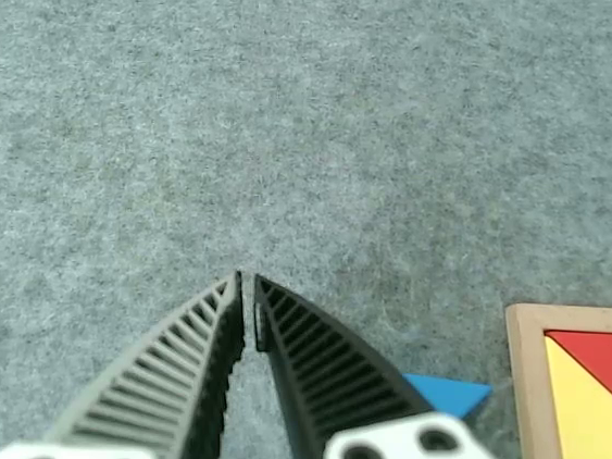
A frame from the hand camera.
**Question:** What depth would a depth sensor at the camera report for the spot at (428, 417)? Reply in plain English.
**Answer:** Looking through the camera, the spot at (428, 417) is about 0.079 m away.

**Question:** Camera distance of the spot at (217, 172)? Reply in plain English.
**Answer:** From where the picture was taken, the spot at (217, 172) is about 0.225 m away.

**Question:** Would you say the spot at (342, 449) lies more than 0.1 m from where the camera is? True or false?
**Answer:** False.

